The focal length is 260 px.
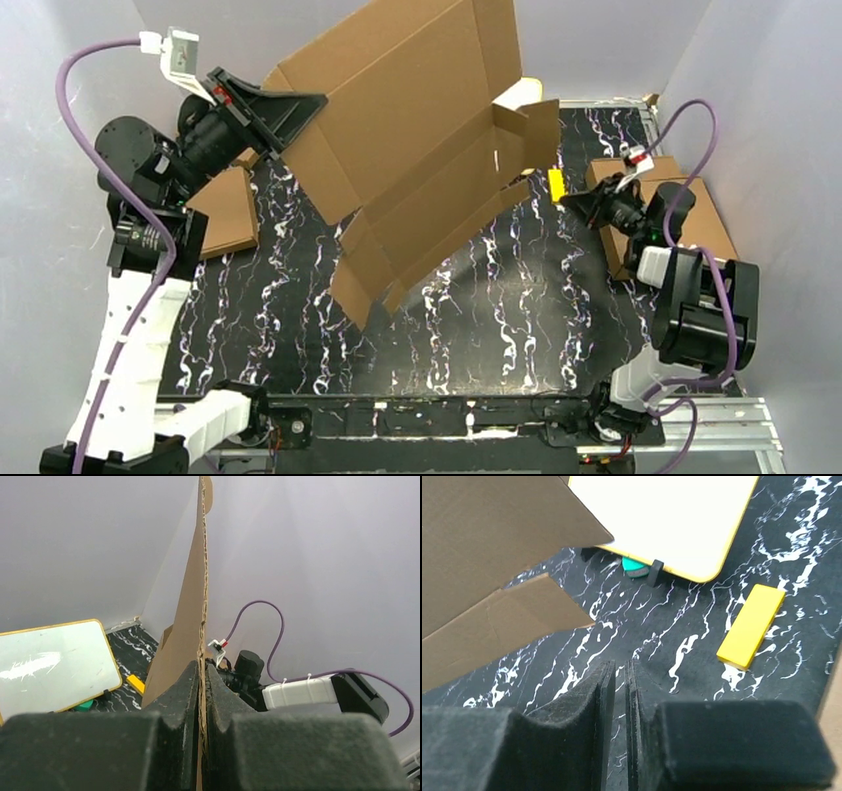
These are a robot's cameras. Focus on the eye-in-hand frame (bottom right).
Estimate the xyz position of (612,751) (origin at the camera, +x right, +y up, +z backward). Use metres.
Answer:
(-0.019, -0.113, -0.252)

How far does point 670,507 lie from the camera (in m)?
0.296

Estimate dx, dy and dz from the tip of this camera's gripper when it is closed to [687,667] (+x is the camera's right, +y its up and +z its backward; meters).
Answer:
(0.065, -0.015, -0.113)

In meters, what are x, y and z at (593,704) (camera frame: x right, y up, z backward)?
(-0.014, -0.024, -0.091)

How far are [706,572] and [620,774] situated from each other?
21.7 centimetres

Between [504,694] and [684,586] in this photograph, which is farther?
[504,694]

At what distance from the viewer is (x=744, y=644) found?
9.31 inches

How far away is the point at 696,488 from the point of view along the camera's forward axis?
274mm

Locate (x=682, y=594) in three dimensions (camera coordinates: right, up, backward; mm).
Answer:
(60, 50, -309)

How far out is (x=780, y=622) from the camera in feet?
0.813

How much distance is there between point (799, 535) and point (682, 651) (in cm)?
18.7

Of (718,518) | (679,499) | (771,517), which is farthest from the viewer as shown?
(771,517)

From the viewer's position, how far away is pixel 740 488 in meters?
0.245

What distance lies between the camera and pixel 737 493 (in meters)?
0.247

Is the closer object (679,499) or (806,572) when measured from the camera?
(806,572)

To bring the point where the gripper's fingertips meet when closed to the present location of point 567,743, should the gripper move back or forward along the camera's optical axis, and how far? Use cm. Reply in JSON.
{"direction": "back", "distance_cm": 9.5}

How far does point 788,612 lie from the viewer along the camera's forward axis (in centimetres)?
24.9

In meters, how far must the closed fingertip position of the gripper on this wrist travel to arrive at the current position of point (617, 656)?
0.155

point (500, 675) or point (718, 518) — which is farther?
point (500, 675)

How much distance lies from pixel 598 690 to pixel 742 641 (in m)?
0.178

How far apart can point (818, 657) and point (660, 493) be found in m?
0.241

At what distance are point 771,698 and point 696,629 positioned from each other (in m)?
0.099

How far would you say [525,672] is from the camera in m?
0.349

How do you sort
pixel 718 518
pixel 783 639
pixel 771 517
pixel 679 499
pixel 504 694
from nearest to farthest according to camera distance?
pixel 783 639
pixel 718 518
pixel 679 499
pixel 771 517
pixel 504 694

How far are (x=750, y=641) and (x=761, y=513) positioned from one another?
0.615 ft

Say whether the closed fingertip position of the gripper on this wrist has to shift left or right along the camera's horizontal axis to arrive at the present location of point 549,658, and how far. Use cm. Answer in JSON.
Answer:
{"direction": "left", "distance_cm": 10.4}

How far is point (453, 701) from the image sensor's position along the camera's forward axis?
1.246 feet
